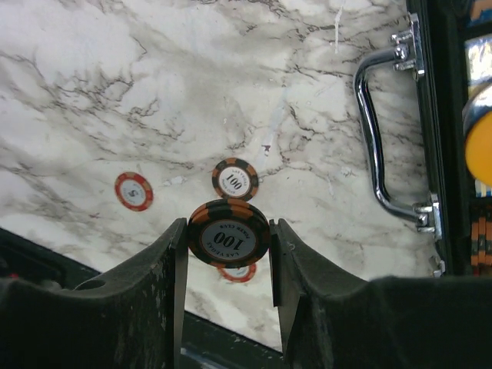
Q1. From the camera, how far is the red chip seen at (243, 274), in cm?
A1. Somewhere near 28.9 cm.

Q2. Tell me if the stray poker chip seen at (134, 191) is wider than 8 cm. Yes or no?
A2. no

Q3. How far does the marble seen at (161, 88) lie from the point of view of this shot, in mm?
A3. Roughly 237 mm from the viewpoint.

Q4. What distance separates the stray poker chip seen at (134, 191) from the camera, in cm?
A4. Roughly 28.4 cm from the viewpoint.

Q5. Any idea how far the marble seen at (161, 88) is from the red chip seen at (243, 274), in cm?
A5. It's about 18.2 cm.

